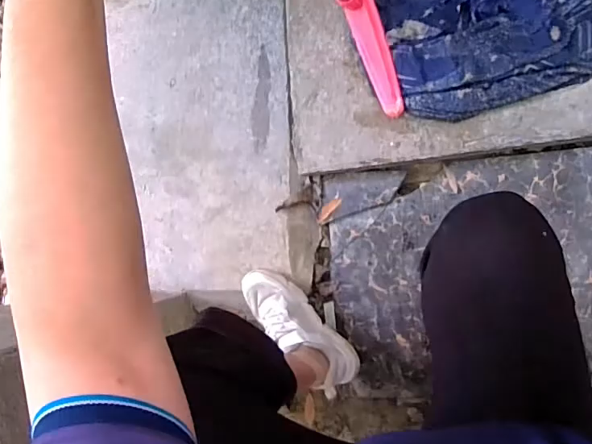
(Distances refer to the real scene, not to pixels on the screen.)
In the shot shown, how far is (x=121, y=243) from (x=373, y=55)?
56.2 centimetres

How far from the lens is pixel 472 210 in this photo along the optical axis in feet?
1.38

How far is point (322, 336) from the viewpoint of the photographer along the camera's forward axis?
831mm

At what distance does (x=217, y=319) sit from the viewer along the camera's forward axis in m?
0.66

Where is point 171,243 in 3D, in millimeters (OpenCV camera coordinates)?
(-246, 47, 960)

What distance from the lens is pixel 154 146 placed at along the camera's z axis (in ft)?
3.11

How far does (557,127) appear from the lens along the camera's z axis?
656 mm

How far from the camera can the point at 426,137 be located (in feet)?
2.38

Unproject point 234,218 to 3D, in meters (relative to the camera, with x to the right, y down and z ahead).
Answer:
(-0.110, -0.004, 0.893)

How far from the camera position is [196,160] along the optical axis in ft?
2.99

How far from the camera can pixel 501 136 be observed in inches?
27.13

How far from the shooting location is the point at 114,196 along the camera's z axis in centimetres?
25.3

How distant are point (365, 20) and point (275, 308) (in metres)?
0.48

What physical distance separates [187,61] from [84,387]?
78.6 cm

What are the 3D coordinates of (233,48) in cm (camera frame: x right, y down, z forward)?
(-12.1, -30.9, 86.4)
